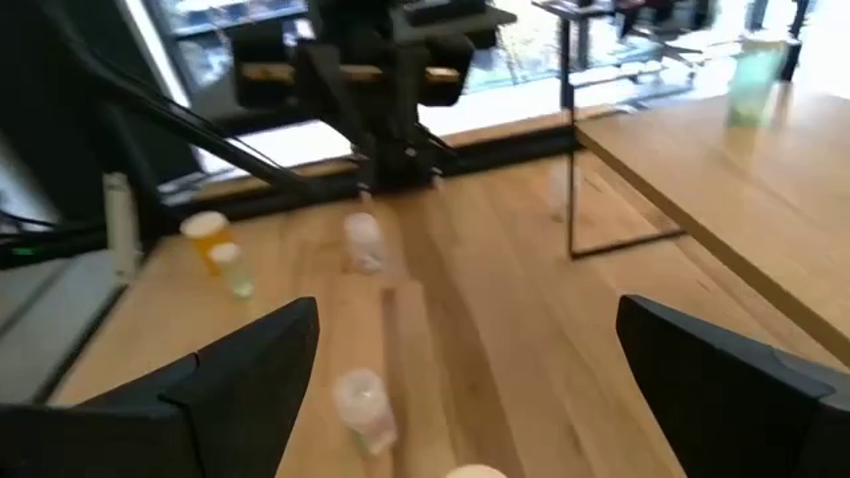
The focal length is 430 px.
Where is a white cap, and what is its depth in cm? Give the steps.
Pixel: (207, 221)
Edge pixels: (183, 232), (223, 216)
Size in the image = √((223 - 183)² + (232 - 216)²) = 43 px
Real size ≈ 4.8 cm
Depth = focal length × real size / size in the image = 430 × 4.8 / 43 = 48.0 cm
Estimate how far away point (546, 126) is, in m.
0.720
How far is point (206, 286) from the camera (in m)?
0.516
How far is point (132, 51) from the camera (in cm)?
216.1
